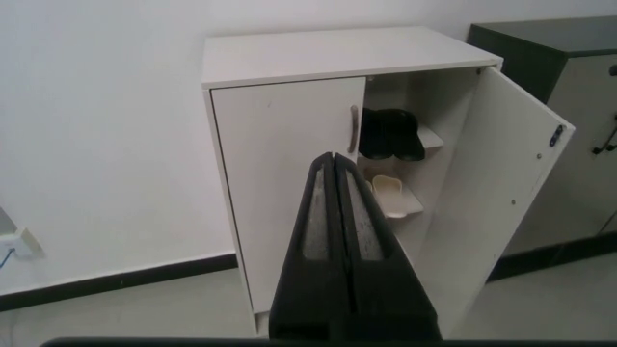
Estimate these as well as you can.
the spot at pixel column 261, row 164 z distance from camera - 49.8 cm
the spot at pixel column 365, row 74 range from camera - 45.5 cm
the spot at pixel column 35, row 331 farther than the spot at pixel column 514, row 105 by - 35.7 cm
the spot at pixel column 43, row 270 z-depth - 84.0 cm
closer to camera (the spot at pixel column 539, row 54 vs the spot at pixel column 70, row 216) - the spot at pixel column 539, row 54
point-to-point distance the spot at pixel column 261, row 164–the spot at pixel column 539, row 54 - 54.0 cm
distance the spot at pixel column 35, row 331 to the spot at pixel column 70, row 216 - 36.7 cm
